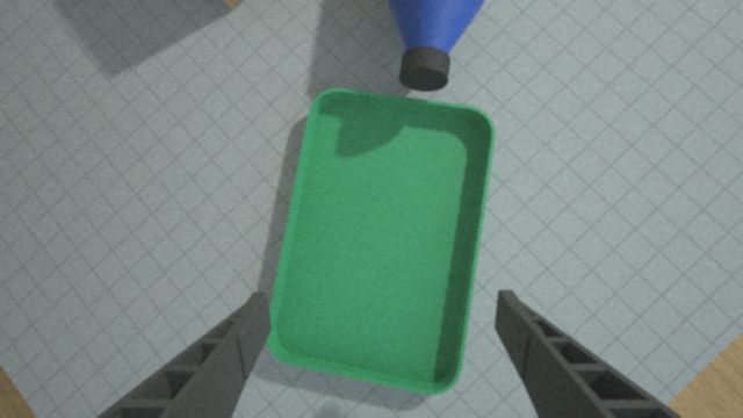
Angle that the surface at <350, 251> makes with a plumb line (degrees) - 90 degrees
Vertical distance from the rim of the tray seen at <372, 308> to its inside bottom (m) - 0.012m
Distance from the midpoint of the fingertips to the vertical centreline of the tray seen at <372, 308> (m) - 0.037m
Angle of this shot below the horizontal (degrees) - 83 degrees
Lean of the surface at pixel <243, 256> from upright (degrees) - 90 degrees
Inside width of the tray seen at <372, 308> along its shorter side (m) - 0.120m
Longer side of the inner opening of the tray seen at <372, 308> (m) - 0.178m
